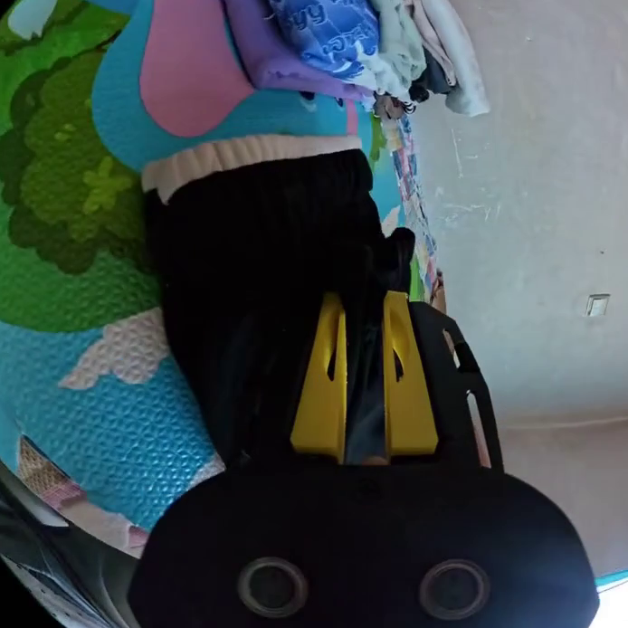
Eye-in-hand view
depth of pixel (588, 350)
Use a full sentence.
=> Looking through the camera, pixel (588, 350) is about 80.8 cm away.
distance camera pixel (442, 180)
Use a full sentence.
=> Along the camera's viewing axis, pixel (442, 180) is 78.9 cm out.
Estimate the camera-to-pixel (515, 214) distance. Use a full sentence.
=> Pixel (515, 214) has a depth from the camera of 70.8 cm.
